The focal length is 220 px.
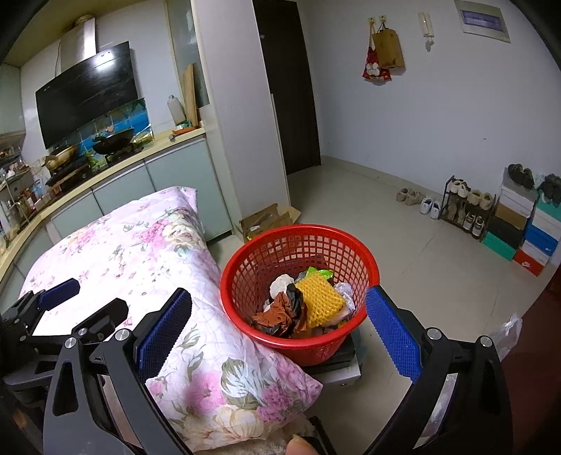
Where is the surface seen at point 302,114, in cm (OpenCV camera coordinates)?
(23.6, -120.8, 207.9)

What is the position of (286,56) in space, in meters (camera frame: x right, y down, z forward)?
(0.066, -1.711, 1.667)

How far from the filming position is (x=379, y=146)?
175.6 cm

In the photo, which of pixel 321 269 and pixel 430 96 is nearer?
pixel 321 269

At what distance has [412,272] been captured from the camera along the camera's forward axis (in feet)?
3.246

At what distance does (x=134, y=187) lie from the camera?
1.006m

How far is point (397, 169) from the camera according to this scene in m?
1.710

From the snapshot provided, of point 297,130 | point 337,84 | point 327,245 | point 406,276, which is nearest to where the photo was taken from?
point 327,245

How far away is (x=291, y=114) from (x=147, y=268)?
214.9 cm

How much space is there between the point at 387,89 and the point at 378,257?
137.4 cm

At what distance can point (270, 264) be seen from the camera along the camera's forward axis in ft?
1.194

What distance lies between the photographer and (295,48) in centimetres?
165.3

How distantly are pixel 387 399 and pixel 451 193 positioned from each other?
1335 mm

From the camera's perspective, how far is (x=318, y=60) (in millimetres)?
1711

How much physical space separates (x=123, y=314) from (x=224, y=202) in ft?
4.328

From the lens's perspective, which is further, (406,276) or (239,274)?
(406,276)

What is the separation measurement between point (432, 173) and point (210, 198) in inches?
67.32

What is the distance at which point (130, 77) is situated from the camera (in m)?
0.968

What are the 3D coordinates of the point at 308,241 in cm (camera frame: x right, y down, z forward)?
(4.6, 2.3, 35.6)

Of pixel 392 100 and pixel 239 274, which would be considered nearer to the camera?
pixel 239 274

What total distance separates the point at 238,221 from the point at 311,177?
1149 millimetres

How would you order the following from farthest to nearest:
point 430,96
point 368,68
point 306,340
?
point 368,68 → point 430,96 → point 306,340

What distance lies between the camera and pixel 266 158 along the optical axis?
1.115 metres
